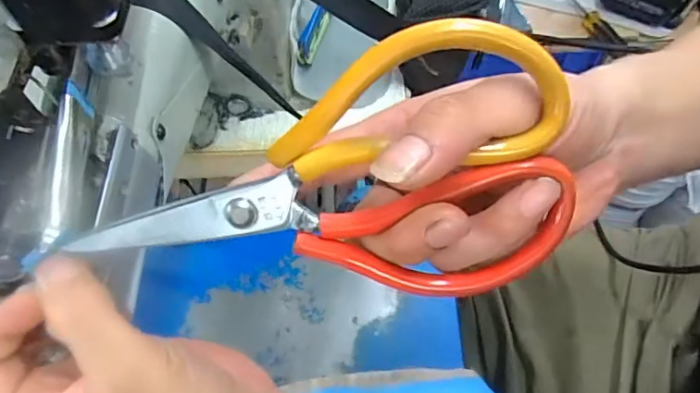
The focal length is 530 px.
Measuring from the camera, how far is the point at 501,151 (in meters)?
0.195

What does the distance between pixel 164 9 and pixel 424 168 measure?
214mm

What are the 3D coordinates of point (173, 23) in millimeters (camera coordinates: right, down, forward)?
(-104, -102, 312)

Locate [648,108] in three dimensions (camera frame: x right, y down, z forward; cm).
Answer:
(13.4, -4.0, 24.3)

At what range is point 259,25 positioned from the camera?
40.3 centimetres

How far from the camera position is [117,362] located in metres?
0.185

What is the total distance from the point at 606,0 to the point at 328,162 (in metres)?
0.858

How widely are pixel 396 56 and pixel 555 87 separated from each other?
0.056 m

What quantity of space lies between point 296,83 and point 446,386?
0.274 meters

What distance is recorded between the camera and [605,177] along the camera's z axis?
0.233 metres

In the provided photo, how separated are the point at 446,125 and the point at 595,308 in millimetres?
409

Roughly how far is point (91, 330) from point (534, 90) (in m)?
0.181

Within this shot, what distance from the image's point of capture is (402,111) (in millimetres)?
228

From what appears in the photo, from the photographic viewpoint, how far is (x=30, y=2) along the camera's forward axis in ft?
0.628

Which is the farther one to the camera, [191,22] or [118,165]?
[191,22]

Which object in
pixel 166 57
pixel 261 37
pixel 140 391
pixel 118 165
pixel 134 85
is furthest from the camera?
pixel 261 37

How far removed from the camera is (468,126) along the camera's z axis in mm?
180

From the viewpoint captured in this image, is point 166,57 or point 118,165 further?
point 166,57

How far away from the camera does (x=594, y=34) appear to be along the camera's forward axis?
2.758 ft

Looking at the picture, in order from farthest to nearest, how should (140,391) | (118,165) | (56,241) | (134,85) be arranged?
(134,85), (118,165), (56,241), (140,391)

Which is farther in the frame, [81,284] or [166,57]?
[166,57]

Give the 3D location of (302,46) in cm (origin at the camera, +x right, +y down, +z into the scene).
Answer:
(-4.3, -13.4, 47.6)

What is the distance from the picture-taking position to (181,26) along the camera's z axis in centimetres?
31.6
